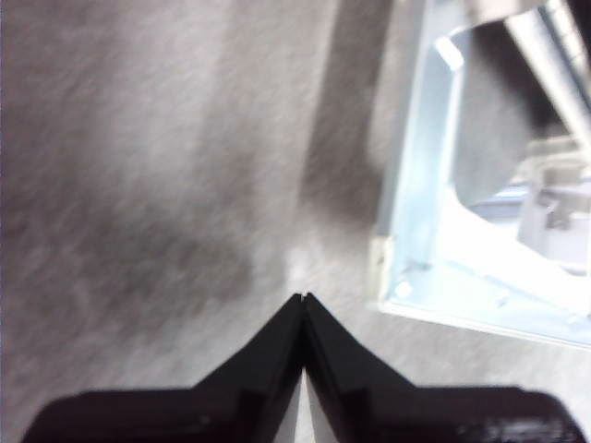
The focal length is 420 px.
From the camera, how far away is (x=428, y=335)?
227 millimetres

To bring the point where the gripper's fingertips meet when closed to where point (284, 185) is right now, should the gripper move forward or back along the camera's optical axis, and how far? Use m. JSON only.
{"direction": "forward", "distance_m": 0.028}

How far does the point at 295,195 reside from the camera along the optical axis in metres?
0.155

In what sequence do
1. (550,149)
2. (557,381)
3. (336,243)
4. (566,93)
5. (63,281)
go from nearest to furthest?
(63,281)
(336,243)
(566,93)
(550,149)
(557,381)

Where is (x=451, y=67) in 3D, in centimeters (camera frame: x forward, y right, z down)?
(14.8, 5.2, -5.4)

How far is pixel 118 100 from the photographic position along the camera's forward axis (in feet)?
0.360

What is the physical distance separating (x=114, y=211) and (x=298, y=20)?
0.097 meters

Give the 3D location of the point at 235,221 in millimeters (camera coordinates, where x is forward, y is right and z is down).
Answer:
(137, -22, 0)

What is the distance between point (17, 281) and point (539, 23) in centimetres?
25.7

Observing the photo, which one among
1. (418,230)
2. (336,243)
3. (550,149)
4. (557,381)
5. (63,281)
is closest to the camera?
(63,281)

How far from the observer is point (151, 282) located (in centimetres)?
11.7

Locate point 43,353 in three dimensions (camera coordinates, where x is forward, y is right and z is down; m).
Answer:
(0.098, -0.060, 0.031)

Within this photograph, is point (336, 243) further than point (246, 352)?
Yes

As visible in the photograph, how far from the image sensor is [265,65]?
0.474ft

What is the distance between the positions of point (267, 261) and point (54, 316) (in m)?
0.066

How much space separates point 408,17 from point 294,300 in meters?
0.160

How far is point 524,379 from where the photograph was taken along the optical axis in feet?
1.114

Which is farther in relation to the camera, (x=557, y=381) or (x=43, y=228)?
(x=557, y=381)

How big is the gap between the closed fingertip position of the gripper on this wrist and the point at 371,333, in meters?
0.077

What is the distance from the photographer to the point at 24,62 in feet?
0.311

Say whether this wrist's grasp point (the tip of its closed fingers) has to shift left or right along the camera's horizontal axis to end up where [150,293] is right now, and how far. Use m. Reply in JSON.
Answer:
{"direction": "left", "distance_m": 0.043}

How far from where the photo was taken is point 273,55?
14.7 cm

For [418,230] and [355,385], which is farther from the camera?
[418,230]

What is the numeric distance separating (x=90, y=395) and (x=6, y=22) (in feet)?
0.278

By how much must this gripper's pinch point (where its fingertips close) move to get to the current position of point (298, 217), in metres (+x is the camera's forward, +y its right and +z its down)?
(0.034, -0.002, -0.031)

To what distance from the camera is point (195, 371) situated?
12.7 cm

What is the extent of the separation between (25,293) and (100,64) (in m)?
0.058
